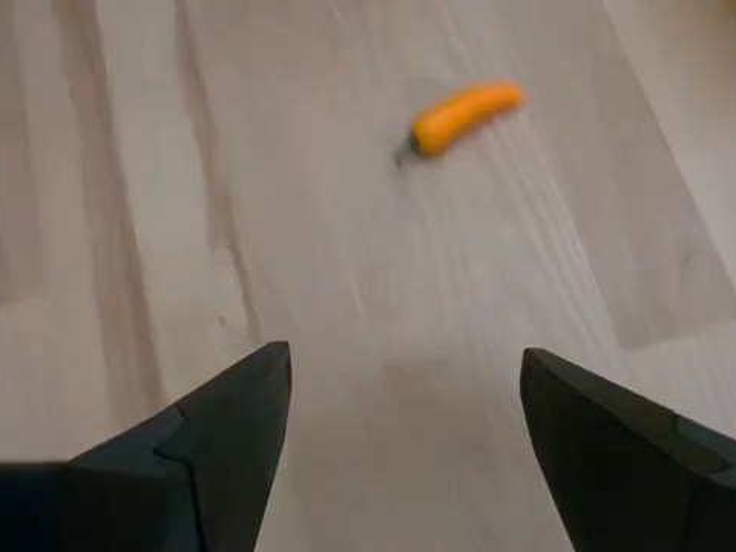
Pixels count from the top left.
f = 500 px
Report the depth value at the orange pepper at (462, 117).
20.8 cm
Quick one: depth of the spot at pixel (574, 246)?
20.0 cm
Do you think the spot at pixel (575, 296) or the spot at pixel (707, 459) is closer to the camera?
The spot at pixel (707, 459)
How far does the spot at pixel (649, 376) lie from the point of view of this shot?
18.7 cm
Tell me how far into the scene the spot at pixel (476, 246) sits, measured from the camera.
20.6 cm
